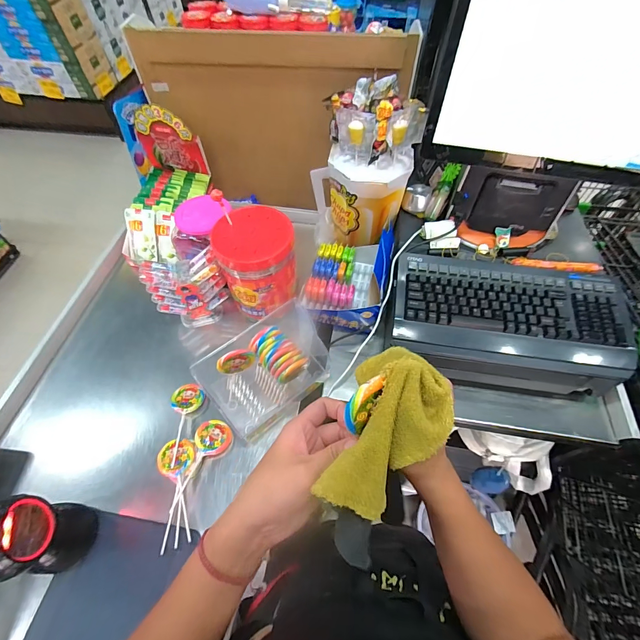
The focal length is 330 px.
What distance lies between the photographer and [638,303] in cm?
77.8

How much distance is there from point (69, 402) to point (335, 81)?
2.836ft

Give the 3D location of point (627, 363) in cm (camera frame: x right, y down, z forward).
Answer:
(52.0, 7.3, 56.6)

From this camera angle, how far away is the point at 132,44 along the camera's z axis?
0.66 m

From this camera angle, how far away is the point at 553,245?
71.7 cm

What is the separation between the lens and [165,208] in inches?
31.45

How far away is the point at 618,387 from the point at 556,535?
1.733 feet

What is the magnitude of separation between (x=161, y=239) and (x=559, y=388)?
2.939 feet

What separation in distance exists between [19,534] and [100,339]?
387 mm

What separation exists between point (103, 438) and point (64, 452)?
0.07 metres

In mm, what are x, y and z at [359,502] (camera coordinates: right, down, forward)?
(29, 136, 250)

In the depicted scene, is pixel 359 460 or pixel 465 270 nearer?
pixel 359 460

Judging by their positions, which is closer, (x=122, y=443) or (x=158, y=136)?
(x=122, y=443)

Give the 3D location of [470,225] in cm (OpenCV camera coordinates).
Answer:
(31.0, -19.5, 68.7)

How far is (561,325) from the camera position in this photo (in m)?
0.58

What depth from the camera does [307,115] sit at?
814 millimetres

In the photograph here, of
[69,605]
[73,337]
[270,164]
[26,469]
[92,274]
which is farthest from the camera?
[270,164]

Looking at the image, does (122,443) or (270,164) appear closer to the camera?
(122,443)

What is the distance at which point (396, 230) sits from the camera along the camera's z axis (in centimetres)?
74.5

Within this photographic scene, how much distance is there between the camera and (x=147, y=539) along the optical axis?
0.52 metres

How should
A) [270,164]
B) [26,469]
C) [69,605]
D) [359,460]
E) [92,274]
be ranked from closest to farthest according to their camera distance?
[359,460] < [69,605] < [26,469] < [92,274] < [270,164]

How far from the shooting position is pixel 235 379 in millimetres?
596

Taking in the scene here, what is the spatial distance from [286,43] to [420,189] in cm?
39.9
